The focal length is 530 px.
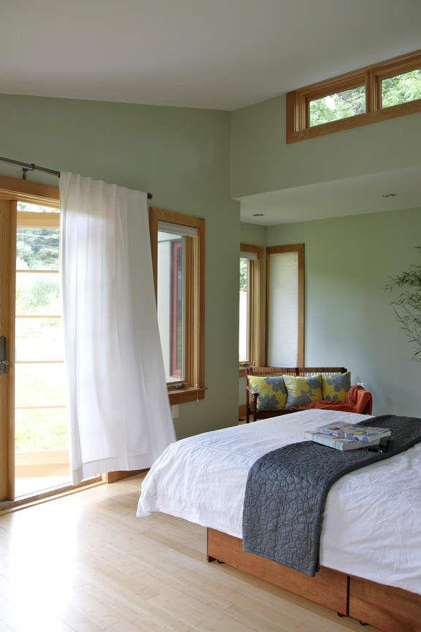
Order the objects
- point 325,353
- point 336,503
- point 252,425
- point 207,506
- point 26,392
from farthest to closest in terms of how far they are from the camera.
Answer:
point 325,353
point 26,392
point 252,425
point 207,506
point 336,503

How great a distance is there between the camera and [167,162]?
4530 millimetres

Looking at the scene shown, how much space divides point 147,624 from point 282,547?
65cm

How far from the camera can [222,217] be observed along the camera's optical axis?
504 cm

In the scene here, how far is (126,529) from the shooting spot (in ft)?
10.8

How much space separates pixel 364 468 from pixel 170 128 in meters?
3.28

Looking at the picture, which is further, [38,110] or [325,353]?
[325,353]

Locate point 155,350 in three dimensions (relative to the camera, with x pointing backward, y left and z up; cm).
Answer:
(-411, 42, -27)

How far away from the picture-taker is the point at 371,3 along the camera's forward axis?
3058 mm

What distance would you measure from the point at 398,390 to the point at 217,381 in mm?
1933

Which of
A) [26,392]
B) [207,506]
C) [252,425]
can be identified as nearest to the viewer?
[207,506]

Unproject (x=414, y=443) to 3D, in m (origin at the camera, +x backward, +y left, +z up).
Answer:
(-2.92, -1.10, -0.69)

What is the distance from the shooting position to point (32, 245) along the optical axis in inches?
182

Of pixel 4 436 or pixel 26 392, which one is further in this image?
pixel 26 392

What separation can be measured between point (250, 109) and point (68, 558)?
13.1ft

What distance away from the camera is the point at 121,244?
154 inches

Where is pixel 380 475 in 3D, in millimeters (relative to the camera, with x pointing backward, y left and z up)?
(-2366, -741, -697)

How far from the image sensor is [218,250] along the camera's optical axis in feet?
16.4

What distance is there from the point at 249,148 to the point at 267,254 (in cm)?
199

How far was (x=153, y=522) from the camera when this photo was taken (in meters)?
3.41

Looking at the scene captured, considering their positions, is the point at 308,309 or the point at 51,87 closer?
the point at 51,87

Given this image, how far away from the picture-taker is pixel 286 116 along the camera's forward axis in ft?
15.4

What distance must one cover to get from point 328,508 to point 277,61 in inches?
121
